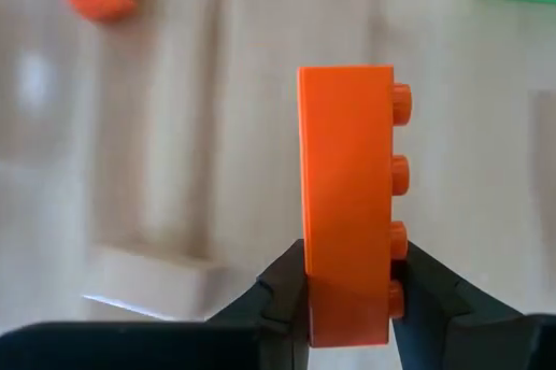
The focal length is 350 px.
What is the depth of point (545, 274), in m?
0.189
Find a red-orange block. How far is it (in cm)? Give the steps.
Pixel: (346, 191)
Edges: (354, 66), (354, 345)
Size in pixels = 345 − 66 = 279 px
Real size ≈ 6.6 cm
Distance from the camera = focal length × real size / size in pixels = 350 × 6.6 / 279 = 8.3 cm
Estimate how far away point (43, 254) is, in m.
0.226
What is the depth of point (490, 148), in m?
0.196
